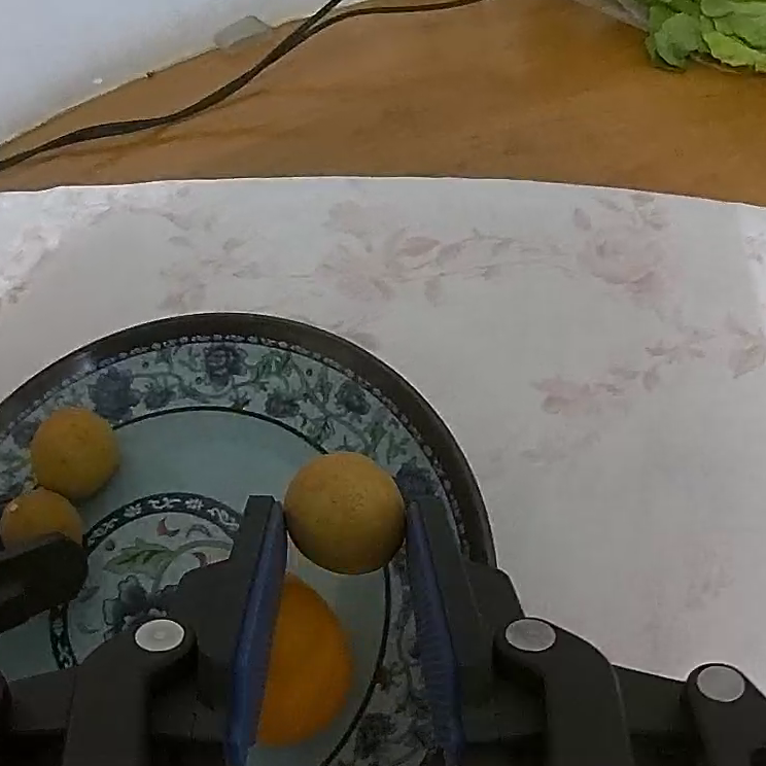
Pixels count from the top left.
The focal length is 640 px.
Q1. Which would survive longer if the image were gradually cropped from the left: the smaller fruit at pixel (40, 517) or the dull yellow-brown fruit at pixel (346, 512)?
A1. the dull yellow-brown fruit

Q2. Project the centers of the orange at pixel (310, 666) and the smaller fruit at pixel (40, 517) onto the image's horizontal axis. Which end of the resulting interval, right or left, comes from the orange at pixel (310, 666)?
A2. right

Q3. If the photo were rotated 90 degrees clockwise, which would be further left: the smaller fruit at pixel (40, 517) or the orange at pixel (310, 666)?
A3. the orange

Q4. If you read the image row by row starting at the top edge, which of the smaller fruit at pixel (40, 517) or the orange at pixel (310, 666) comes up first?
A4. the smaller fruit

